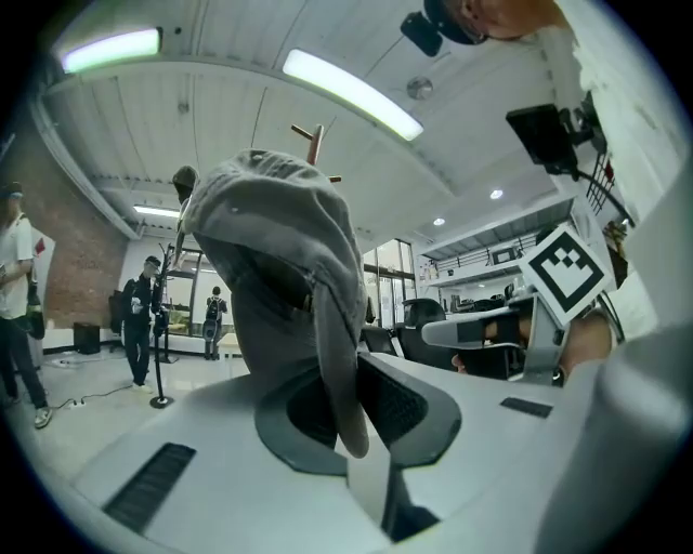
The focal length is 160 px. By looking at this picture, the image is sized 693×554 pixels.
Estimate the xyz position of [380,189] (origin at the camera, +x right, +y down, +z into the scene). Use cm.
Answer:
(48.1, -129.4, 226.0)

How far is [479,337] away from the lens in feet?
0.422

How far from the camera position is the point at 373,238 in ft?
11.731

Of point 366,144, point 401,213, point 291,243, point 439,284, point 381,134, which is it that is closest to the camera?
point 291,243

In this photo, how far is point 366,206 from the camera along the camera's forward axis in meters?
2.660

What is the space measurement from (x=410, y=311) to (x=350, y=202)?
2225 millimetres

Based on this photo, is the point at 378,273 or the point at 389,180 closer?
the point at 389,180

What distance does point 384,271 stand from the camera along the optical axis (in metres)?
5.845

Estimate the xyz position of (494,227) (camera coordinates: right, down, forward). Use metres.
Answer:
(1.510, -0.498, 1.319)

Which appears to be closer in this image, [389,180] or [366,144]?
[366,144]

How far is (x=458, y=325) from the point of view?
0.476ft

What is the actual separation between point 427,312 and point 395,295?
5.149 m

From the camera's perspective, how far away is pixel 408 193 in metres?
2.284

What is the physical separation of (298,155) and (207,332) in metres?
3.728

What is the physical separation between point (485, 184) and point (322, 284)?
2877mm

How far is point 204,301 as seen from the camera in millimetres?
3141

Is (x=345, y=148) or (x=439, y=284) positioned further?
(x=439, y=284)

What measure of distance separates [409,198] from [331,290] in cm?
283.8

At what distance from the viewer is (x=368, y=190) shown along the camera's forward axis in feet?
7.531

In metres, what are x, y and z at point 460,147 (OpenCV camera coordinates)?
(1.333, -1.527, 1.404)

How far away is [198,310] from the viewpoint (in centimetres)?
304.3

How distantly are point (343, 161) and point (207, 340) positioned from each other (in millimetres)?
4138

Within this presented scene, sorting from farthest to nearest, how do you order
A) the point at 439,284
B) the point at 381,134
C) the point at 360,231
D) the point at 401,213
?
the point at 360,231, the point at 401,213, the point at 439,284, the point at 381,134
